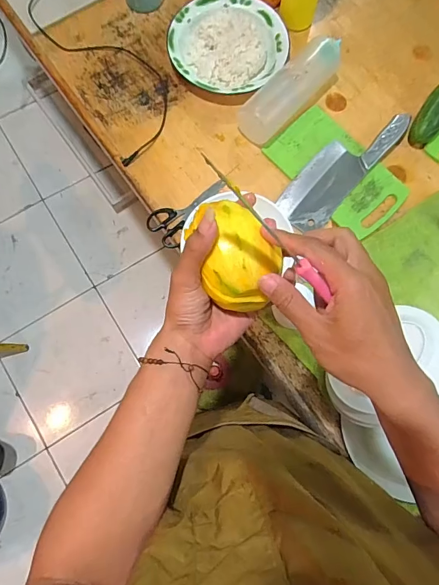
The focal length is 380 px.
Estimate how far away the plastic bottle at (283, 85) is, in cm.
66.0
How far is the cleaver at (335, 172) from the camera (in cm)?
65.6
